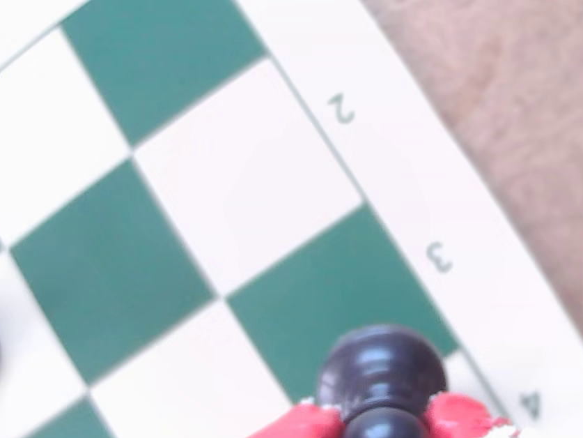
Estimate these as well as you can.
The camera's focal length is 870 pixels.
> Give me the range from the camera to the surface at (8, 305). No need to be exact.
189 mm.
> Tell me how far into the scene the surface at (543, 232) sits, measured from the camera. No need to be exact.
180 mm.
> Depth of the surface at (297, 143) from the viewer? No need to be exact.
185 mm.
> How much distance separates the camera from the surface at (402, 245)? No need to be exact.
182 mm.
> Guess how far the surface at (255, 182) is from the lens. No need to be exact.
186 mm.
> Check whether the distance from the camera to the surface at (180, 77) is below 100 mm.
Nope.
> The surface at (522, 93) to the surface at (543, 232), how far? No need to be exact.
31 mm.
> Tell me the distance from the viewpoint to the surface at (522, 93). No need to be exact.
182 mm.
